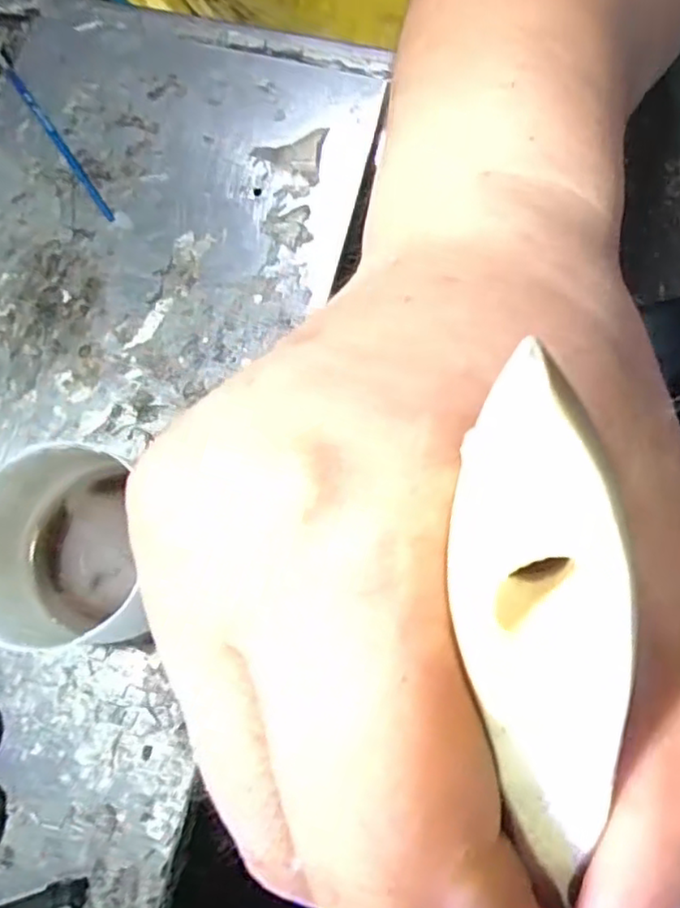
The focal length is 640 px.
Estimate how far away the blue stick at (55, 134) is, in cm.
39.0
